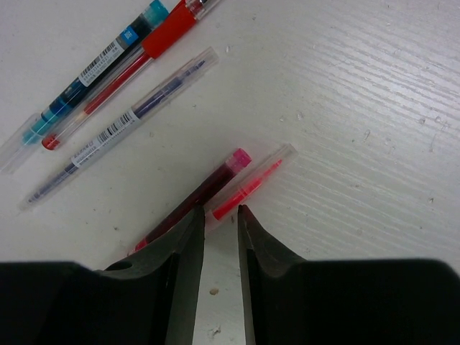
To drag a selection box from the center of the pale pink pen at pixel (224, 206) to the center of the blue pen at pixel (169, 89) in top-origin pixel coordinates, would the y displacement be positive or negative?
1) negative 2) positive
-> 1
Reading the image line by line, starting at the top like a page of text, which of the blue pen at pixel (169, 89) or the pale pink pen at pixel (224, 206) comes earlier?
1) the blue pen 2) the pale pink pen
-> 1
